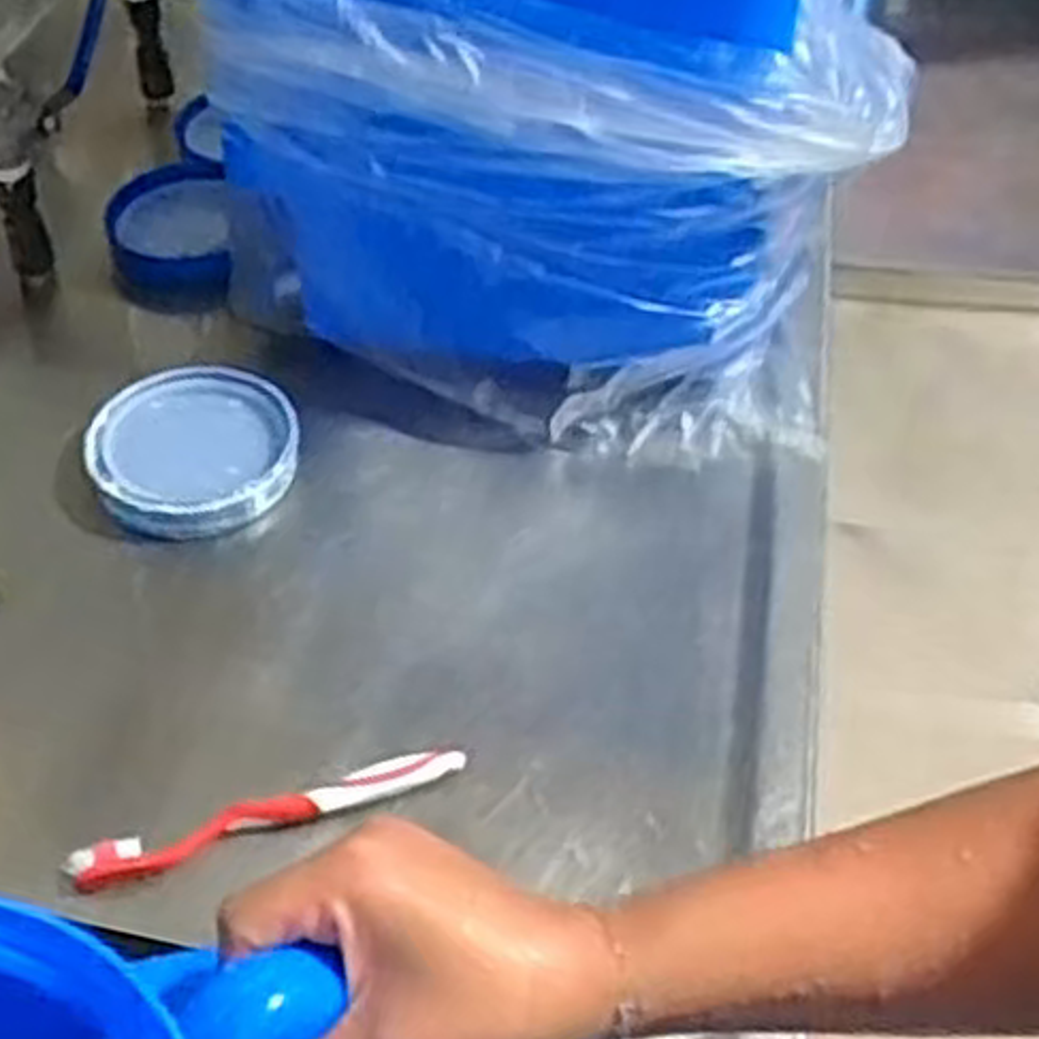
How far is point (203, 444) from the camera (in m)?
0.85
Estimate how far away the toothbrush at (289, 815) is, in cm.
68.4
